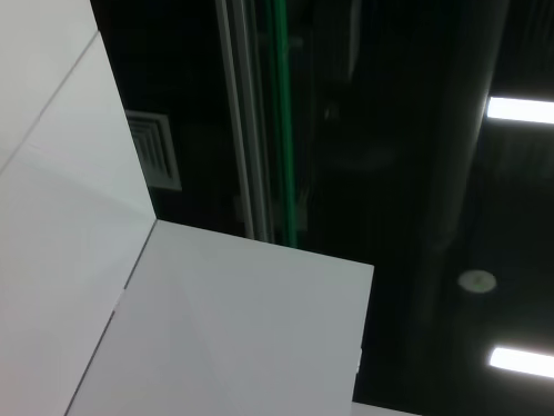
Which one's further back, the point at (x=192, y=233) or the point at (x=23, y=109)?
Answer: The point at (x=192, y=233).
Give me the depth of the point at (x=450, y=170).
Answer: Approx. 10.4 ft.
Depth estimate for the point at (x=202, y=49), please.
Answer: Approx. 9.2 ft.
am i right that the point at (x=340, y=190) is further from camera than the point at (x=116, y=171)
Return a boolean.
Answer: True
